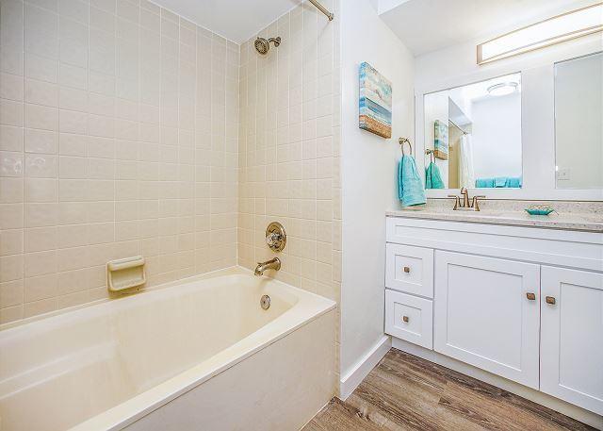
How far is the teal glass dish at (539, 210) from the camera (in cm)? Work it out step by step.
Opposite edges: (525, 211), (553, 211)
True size ≈ 15.1 cm
Apparent size = 553 − 525 = 28 px
Focal length ≈ 250 px
Distance = focal length × true size ÷ apparent size = 250 × 15.1 ÷ 28 = 134.8 cm
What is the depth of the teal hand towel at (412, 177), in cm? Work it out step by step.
Opposite edges: (404, 154), (413, 206)
True size ≈ 35.6 cm
Apparent size = √((413 − 404)² + (206 − 154)²) = 53 px
Distance = focal length × true size ÷ apparent size = 250 × 35.6 ÷ 53 = 167.9 cm
